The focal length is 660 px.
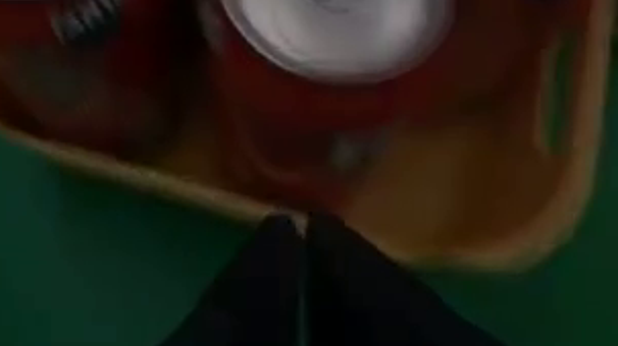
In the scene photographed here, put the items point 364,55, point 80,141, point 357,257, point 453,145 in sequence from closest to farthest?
point 357,257 → point 364,55 → point 80,141 → point 453,145

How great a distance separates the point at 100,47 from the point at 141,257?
0.11 metres

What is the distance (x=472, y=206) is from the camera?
0.25 meters

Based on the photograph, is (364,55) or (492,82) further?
(492,82)

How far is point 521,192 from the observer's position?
0.21 metres

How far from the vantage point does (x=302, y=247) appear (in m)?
0.09

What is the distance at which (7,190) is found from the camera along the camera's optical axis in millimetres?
254

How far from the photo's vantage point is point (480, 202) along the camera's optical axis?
0.814ft

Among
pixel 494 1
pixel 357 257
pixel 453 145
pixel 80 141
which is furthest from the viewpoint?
pixel 453 145

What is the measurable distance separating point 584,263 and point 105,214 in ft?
0.61

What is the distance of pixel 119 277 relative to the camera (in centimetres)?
24.9

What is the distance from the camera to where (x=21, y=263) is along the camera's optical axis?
0.25 m

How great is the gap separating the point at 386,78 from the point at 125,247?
0.15 metres

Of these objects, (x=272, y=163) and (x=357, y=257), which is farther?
(x=272, y=163)

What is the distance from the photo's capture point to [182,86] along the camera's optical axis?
0.24 metres

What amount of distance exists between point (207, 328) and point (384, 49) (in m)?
0.09

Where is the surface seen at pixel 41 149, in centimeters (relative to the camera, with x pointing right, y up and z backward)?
(-8.4, 0.7, -20.0)

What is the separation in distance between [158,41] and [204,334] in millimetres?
136

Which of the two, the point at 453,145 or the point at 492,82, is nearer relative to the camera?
the point at 492,82

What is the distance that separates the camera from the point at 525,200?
0.21m

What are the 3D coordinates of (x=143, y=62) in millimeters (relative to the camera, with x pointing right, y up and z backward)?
(-48, 32, -187)

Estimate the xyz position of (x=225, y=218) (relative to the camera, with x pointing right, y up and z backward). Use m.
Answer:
(-0.034, -0.018, -0.261)

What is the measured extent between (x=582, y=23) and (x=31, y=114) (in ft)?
0.57
